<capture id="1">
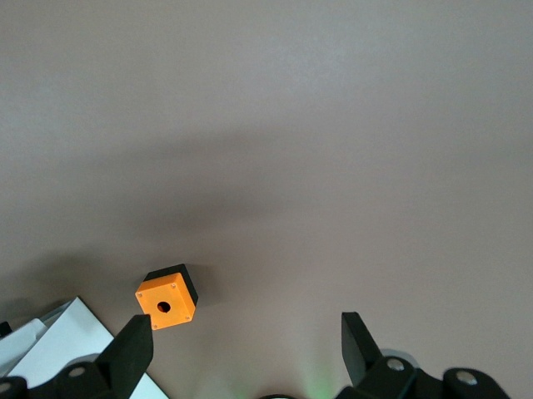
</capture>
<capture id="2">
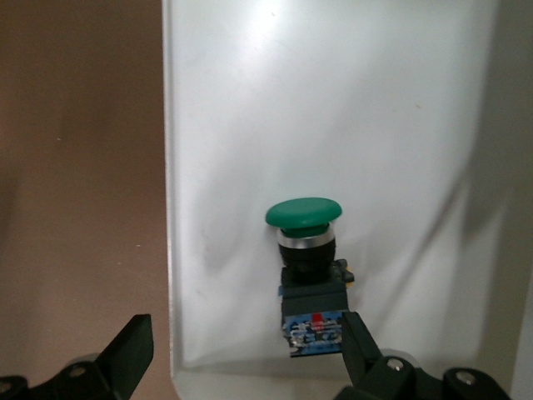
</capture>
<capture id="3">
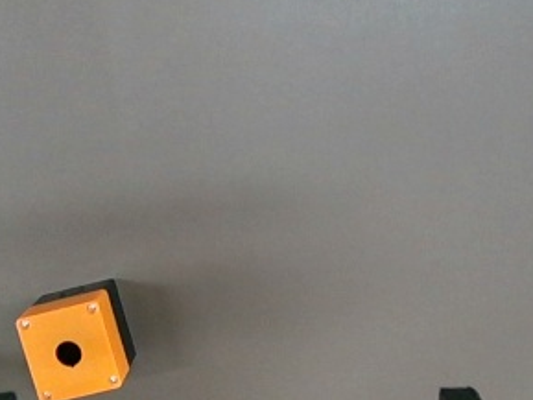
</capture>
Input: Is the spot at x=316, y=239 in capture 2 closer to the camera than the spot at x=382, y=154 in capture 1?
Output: Yep
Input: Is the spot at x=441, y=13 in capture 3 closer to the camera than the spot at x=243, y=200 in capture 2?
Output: Nope
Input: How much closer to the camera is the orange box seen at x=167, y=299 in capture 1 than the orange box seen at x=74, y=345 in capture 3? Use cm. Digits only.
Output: 9.2
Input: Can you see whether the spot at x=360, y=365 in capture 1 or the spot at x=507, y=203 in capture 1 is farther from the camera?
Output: spot at x=507, y=203 in capture 1
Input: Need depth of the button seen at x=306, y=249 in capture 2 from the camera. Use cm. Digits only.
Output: 15.4
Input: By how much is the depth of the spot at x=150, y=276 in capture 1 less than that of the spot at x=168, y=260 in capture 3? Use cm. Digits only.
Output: 8.7
